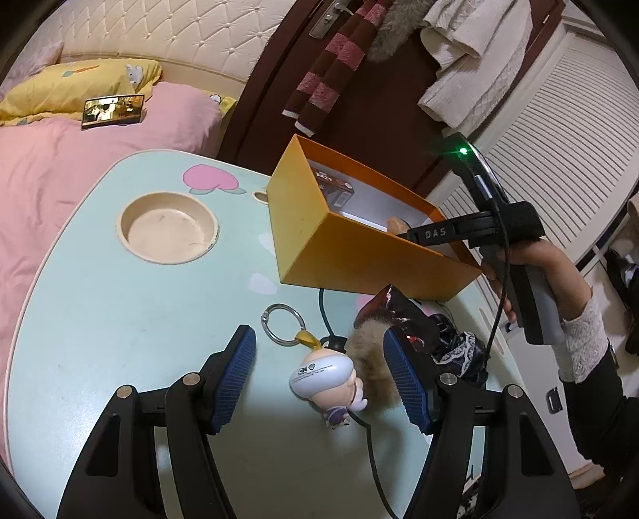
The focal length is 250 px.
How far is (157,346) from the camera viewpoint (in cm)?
10.0

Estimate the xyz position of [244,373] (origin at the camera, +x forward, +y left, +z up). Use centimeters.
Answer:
(10.1, 3.3, -4.8)

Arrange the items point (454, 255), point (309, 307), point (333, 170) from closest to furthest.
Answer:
point (309, 307)
point (333, 170)
point (454, 255)

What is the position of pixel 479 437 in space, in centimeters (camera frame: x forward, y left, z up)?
(15.9, -16.3, -17.1)

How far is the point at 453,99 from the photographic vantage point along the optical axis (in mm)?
562

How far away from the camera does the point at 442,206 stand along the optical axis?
885 mm

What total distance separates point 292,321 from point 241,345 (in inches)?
2.36

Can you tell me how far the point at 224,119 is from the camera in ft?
2.160

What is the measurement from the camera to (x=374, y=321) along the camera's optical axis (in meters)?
0.152

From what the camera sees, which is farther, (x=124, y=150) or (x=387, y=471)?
(x=124, y=150)

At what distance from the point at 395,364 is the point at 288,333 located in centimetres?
7.4

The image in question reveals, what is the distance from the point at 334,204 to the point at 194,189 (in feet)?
0.494

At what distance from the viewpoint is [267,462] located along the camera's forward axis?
0.293 feet

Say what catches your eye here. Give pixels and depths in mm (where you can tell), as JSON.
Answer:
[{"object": "dark crumpled wrapper", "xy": [399, 311], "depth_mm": 159}, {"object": "black lace cloth", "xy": [459, 351]}, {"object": "black cable", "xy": [324, 316]}, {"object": "doll keychain", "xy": [325, 379], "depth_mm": 108}, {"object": "fur pom-pom", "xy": [369, 355], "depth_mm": 138}, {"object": "pale green table", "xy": [120, 319], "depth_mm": 96}]

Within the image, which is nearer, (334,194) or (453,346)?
(453,346)

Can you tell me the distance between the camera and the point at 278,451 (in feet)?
0.315

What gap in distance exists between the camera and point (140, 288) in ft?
0.372

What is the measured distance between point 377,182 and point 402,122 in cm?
63.5
